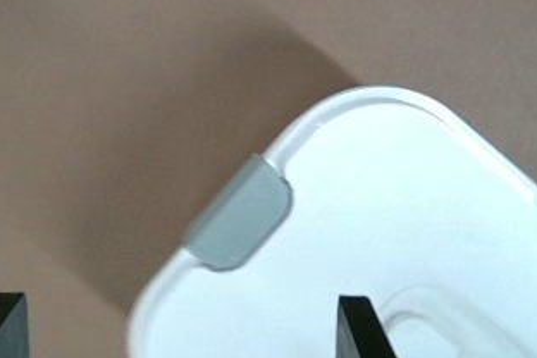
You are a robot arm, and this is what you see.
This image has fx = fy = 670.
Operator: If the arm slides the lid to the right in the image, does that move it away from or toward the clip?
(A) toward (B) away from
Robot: B
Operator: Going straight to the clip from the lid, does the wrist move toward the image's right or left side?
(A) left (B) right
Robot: A
